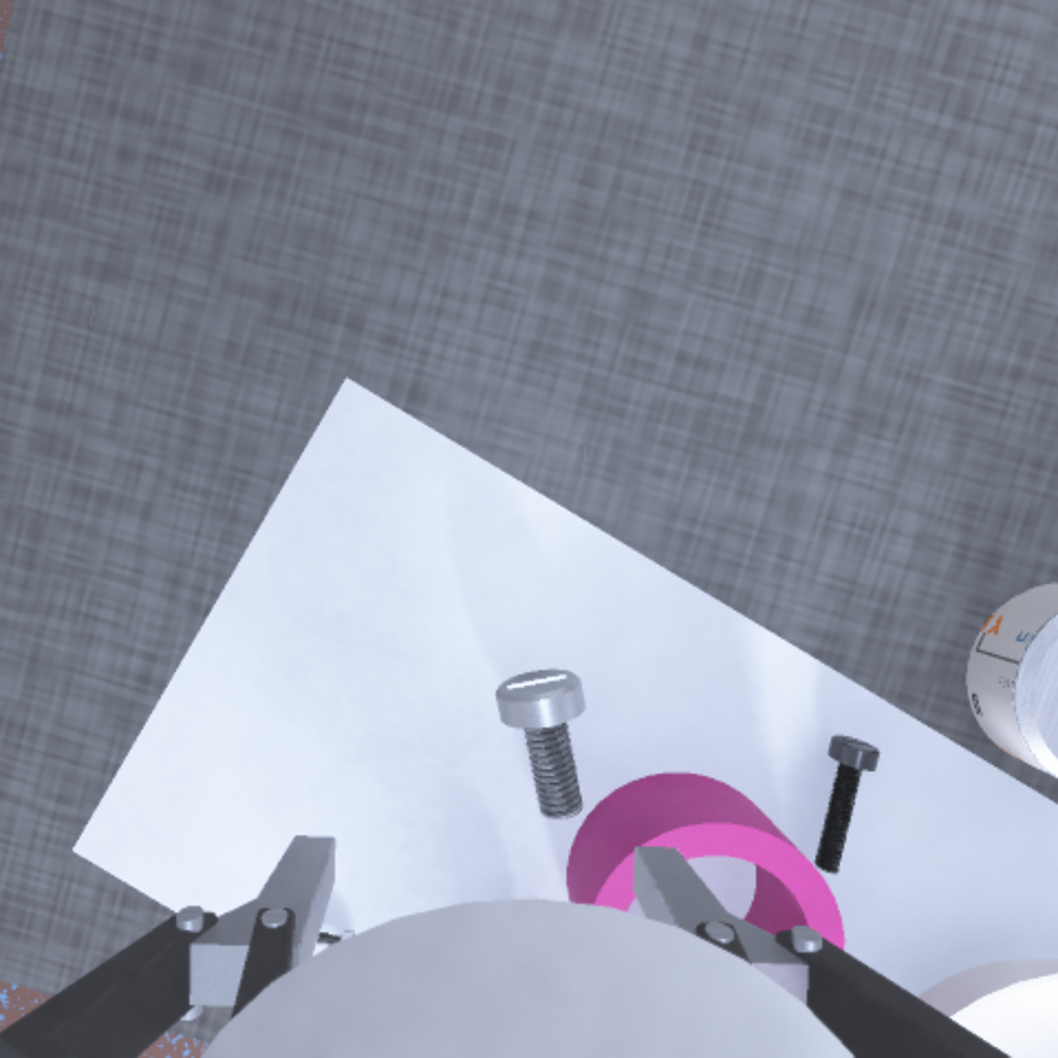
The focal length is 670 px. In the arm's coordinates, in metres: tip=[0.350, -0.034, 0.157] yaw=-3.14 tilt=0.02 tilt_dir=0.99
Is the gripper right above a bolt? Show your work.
Bolt: pixel (547, 741)
Where the gripper would land: (468, 670)
Offset right in the image: about 0.034 m
Offset up in the image: about -0.022 m
Image right, in the arm's axes = (cos(yaw), sin(yaw)) = (cos(-3.14), sin(-3.14)) = (-1.000, -0.002)
Image up, in the arm's axes = (-sin(yaw), cos(yaw)) = (0.002, -1.000)
Move = offset right * image right + offset up * image up = 0.034 * (-1.000, -0.002) + (-0.022) * (0.002, -1.000) = (-0.034, 0.022) m
Target = tip + move = (0.350, -0.034) + (-0.034, 0.022) = (0.316, -0.012) m
Length of the move = sqrt((-0.034)^2 + 0.022^2) = 0.040 m
Lined up (within 0.02 m)? 0.040 >= 0.02, so no
